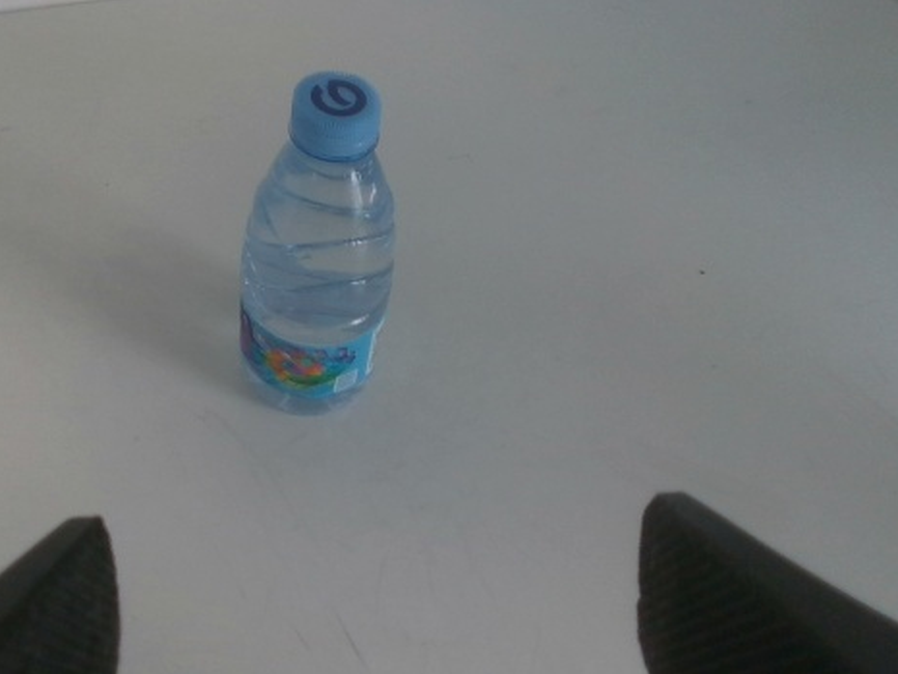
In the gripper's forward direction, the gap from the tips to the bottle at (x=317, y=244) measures 21.2 cm.
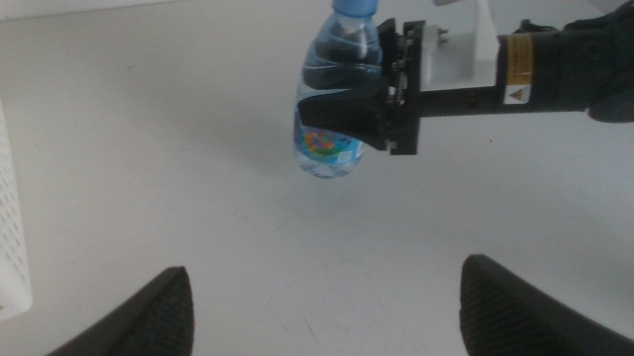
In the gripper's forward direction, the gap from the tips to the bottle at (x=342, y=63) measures 19.6 cm.
